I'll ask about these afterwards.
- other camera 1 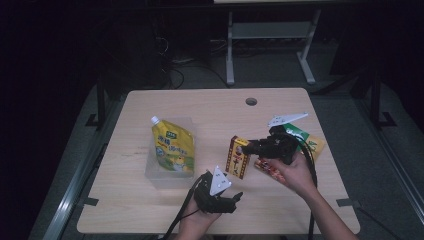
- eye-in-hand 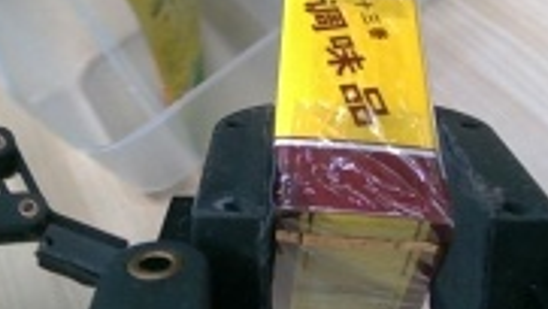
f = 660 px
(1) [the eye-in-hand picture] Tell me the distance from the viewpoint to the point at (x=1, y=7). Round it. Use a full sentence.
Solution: From the lens, the point at (x=1, y=7) is about 33cm away.
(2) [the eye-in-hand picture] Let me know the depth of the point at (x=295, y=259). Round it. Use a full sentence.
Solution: In camera coordinates, the point at (x=295, y=259) has a depth of 8cm.
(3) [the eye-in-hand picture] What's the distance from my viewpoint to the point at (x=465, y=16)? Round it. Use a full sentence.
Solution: The distance from the camera to the point at (x=465, y=16) is 32cm.
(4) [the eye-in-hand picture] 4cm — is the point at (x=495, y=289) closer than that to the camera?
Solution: nope
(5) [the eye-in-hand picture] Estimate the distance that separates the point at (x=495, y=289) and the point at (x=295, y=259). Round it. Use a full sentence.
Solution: The direct distance between the point at (x=495, y=289) and the point at (x=295, y=259) works out to 2cm.
